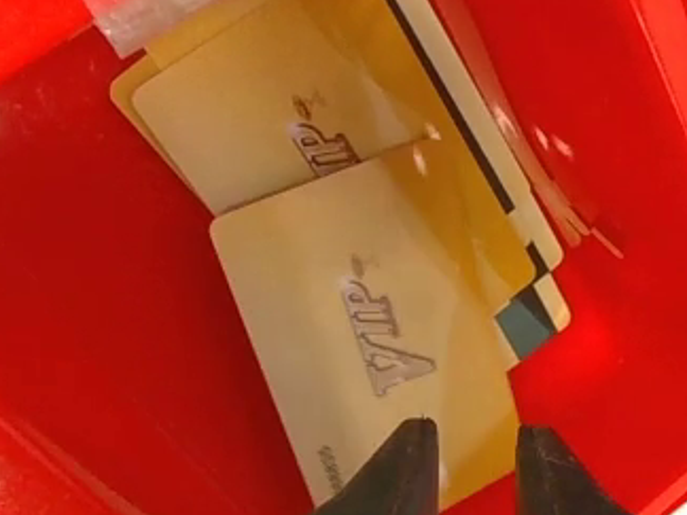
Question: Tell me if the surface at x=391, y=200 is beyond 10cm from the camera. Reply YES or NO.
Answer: YES

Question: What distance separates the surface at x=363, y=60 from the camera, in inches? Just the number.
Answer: 7.7

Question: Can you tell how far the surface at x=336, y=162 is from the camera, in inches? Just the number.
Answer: 7.8

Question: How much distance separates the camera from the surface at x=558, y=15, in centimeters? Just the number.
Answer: 15.6

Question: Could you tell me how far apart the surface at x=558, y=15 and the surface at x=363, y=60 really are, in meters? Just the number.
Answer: 0.050

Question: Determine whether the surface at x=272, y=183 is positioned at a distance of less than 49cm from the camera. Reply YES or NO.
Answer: YES

